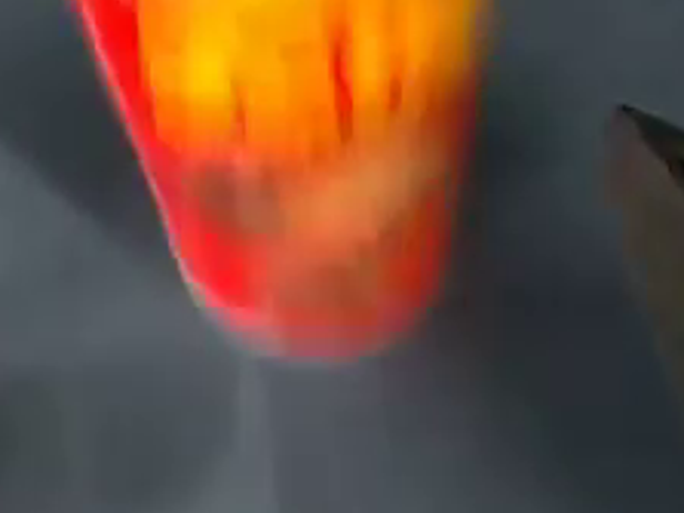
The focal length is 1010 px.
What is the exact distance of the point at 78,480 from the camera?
0.239m

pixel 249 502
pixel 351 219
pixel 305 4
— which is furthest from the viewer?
pixel 249 502

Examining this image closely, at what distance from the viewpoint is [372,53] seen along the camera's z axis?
5.30 inches

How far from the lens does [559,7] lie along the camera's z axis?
28.6cm

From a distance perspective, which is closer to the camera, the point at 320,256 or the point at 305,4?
the point at 305,4

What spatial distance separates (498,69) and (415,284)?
76mm

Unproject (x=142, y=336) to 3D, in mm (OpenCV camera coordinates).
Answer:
(-50, 20, 253)

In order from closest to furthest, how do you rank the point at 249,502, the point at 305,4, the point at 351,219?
the point at 305,4, the point at 351,219, the point at 249,502

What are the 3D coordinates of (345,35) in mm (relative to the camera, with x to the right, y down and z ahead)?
(0, -28, 128)

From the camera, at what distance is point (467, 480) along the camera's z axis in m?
0.240

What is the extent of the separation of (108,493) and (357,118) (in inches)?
5.13

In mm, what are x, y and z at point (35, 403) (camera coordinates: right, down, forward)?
(-76, 37, 246)

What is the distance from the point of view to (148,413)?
24.5cm

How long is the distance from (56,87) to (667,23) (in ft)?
0.541

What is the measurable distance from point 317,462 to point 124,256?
0.071 meters

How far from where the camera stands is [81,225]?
0.868 ft

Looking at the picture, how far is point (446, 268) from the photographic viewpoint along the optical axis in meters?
0.259

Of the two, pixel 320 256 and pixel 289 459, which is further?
pixel 289 459

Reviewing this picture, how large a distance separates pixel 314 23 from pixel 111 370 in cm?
14.7

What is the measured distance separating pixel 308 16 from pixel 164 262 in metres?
0.147

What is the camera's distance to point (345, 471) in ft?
0.789

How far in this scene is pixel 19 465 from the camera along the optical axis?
240mm

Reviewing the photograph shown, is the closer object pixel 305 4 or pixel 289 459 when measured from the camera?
pixel 305 4
